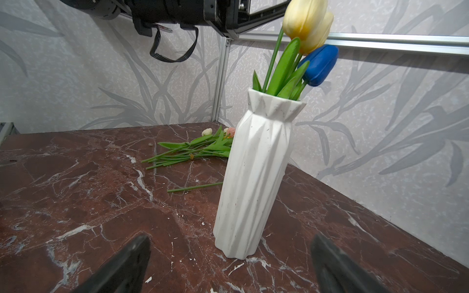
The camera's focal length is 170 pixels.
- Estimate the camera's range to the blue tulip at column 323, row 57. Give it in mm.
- 179mm
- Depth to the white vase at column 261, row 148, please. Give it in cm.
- 19.3cm
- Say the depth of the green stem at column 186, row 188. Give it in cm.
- 38.4cm
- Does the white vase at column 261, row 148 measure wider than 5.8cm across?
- yes
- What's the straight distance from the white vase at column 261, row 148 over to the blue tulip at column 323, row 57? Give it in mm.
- 113mm
